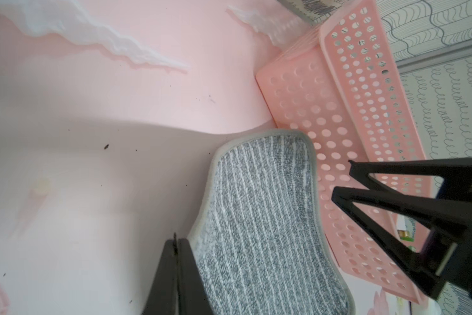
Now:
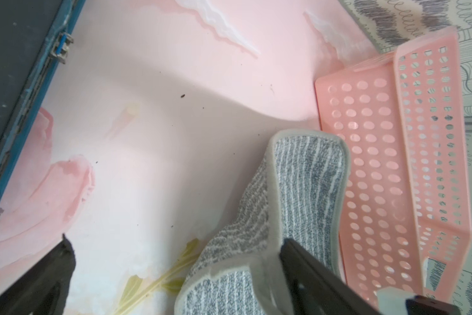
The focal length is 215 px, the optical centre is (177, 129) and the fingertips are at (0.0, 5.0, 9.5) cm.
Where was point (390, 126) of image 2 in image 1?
[334, 106]
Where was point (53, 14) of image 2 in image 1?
out of view
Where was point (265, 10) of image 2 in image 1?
[184, 18]
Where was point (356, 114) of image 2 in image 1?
[301, 101]
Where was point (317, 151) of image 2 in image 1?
[282, 149]
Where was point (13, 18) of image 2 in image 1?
out of view
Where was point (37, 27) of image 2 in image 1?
out of view
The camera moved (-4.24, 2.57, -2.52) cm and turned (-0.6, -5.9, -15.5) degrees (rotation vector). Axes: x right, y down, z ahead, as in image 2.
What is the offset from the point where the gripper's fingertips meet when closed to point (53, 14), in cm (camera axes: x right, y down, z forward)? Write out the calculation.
Same point in image 1: out of view, so can't triangulate
Depth by eye: about 10.7 cm
Right of the camera: about -6.2 cm
Down from the camera: about -5.4 cm
From the fingertips = (right, down, depth) - fingertips = (-6.2, -5.4, 10.7) - (0.0, 5.0, 9.5) = (-6.2, -10.4, 1.2) cm
Between the fingers? no
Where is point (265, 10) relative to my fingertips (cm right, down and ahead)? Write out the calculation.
Same point in image 1: (184, 18)
Lens distortion: small, but non-square pixels can throw off triangulation
Depth by eye: about 24.6 cm
Right of the camera: about 10.1 cm
Down from the camera: about -12.8 cm
From the fingertips = (right, down, depth) - fingertips = (10.1, -12.8, 24.6) - (0.0, 5.0, 9.5) = (10.1, -17.8, 15.1) cm
Between the fingers? no
